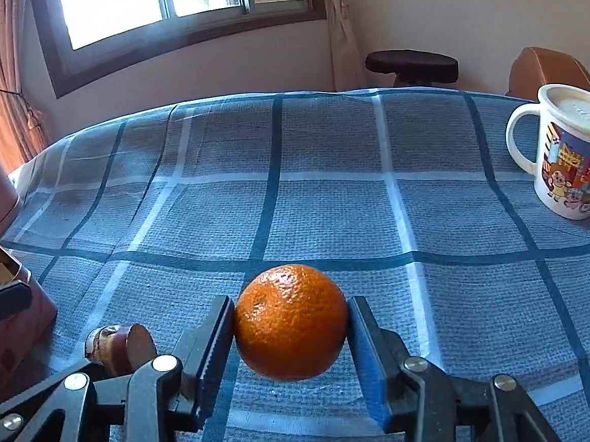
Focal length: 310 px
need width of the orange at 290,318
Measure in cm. Roughly 4.1cm.
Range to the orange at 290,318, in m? The camera is 0.101m from the orange at 290,318.
